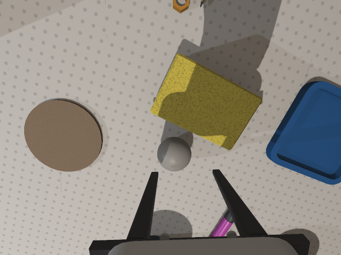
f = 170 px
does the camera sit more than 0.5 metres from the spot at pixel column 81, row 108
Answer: No.
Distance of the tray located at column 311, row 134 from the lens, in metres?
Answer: Approx. 0.216 metres.
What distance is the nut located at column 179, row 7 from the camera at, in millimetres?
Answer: Approx. 172 millimetres.
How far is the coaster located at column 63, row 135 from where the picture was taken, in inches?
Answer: Approx. 8.2 inches.
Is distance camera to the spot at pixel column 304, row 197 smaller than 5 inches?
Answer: No.
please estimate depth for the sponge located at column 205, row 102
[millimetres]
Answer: Approx. 167 millimetres.
